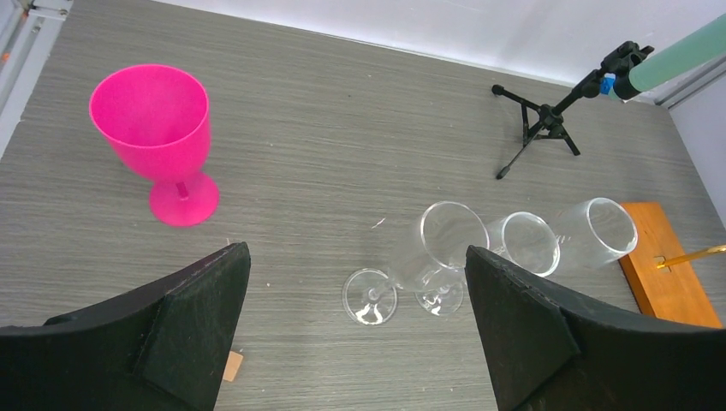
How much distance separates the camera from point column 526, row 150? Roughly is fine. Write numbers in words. Six hundred nineteen millimetres.
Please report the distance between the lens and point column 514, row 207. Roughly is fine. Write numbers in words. Five hundred fifty-nine millimetres.
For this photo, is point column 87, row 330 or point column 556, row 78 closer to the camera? Point column 87, row 330.
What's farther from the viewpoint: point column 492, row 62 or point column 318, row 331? Point column 492, row 62.
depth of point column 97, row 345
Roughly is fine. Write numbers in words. Sixty-four millimetres.
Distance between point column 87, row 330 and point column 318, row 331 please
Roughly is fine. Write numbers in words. Three hundred sixty-five millimetres.
